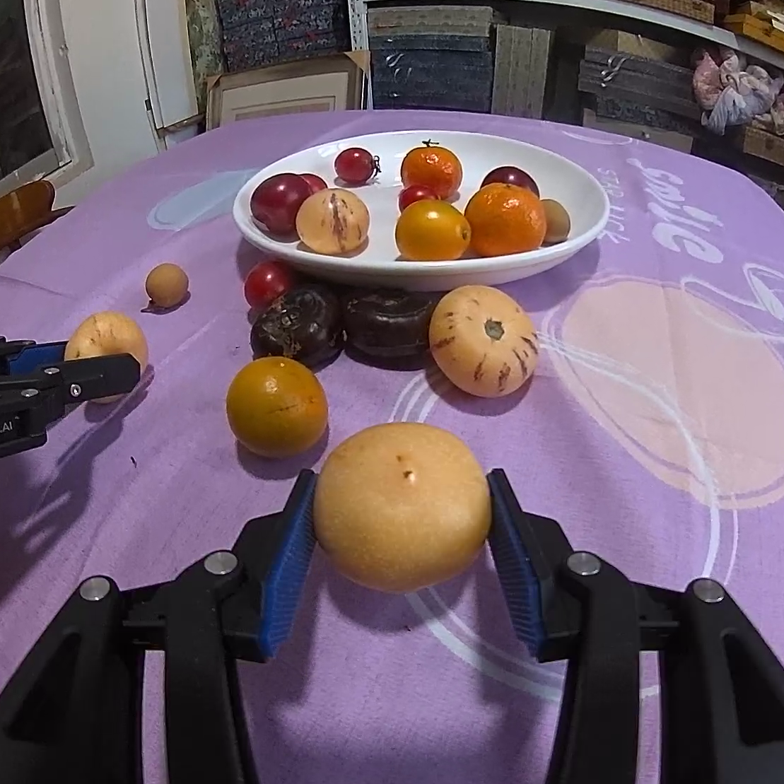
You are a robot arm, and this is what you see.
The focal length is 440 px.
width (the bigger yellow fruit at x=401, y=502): 0.04 m.
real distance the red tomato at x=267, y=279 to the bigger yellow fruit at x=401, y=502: 0.16 m.
